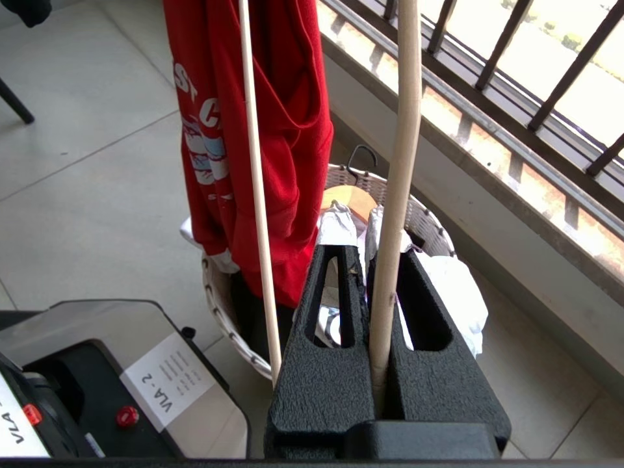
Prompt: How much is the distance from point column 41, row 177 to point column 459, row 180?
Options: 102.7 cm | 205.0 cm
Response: 102.7 cm

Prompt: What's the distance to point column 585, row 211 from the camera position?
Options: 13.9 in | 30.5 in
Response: 30.5 in

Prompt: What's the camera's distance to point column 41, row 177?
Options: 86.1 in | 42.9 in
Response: 42.9 in

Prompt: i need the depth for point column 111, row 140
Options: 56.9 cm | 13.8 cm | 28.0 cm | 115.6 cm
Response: 115.6 cm

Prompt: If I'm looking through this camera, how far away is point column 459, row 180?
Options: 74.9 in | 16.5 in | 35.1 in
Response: 35.1 in

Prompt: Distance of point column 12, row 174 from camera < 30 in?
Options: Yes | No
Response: No

